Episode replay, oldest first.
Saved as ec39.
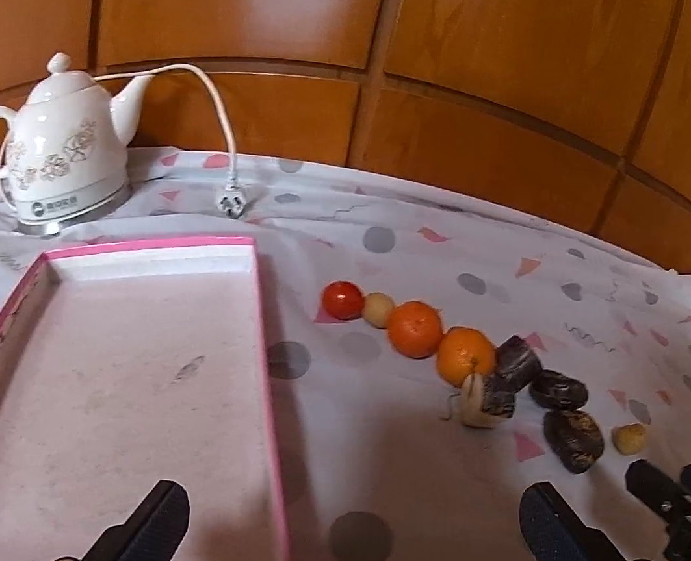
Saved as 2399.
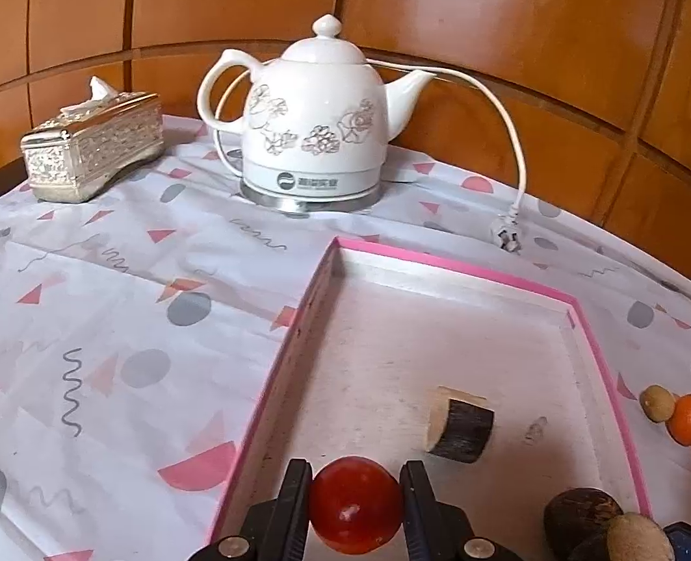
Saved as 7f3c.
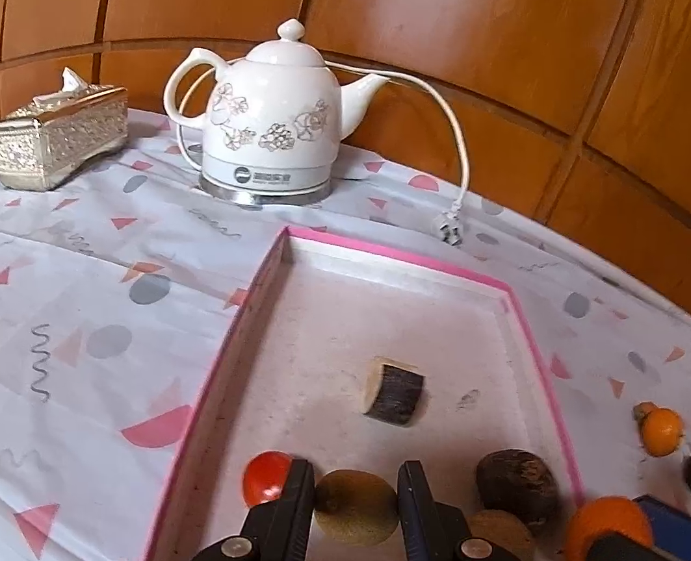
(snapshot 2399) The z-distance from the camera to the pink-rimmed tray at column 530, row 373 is 23.2 cm.
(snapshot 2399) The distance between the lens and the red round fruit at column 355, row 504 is 9.5 cm.
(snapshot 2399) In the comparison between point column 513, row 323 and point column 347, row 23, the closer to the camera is point column 513, row 323.
